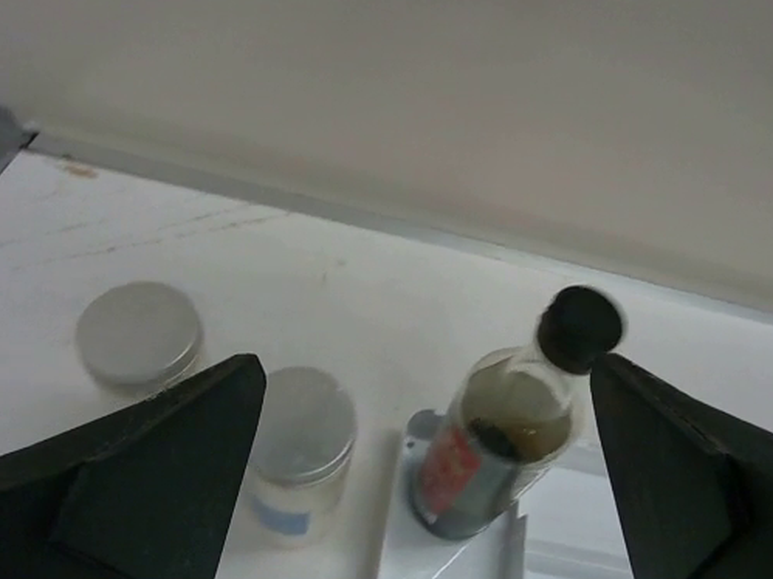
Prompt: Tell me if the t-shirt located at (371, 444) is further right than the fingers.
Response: The camera can't see the t-shirt from here.

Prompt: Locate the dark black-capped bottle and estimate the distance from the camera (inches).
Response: (510, 434), 11.4 inches

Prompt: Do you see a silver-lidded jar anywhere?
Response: Yes

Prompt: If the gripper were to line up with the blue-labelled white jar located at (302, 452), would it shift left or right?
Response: Left

